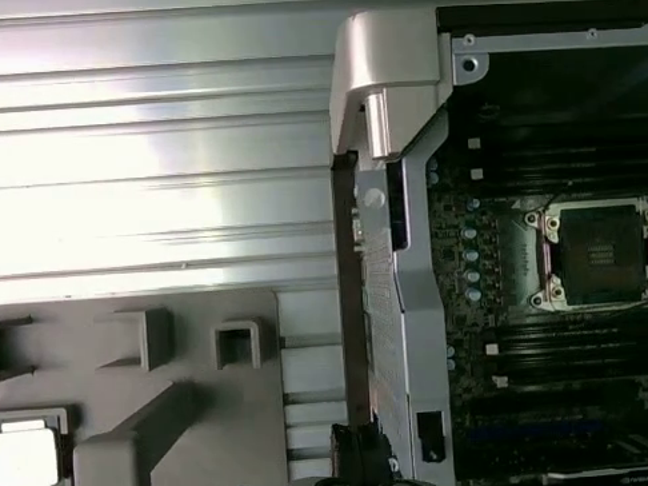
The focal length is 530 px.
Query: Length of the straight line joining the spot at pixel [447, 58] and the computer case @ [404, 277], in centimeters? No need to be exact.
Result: That's roughly 9 centimeters.
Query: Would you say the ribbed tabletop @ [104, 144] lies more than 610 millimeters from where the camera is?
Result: no
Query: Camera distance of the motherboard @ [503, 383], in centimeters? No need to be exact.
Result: Close to 33 centimeters.
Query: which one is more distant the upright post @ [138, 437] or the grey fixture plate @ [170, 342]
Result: The grey fixture plate, it's more distant.
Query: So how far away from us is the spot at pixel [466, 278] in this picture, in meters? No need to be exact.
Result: The camera is 0.35 meters from the spot at pixel [466, 278].
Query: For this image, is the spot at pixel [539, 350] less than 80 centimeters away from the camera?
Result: yes
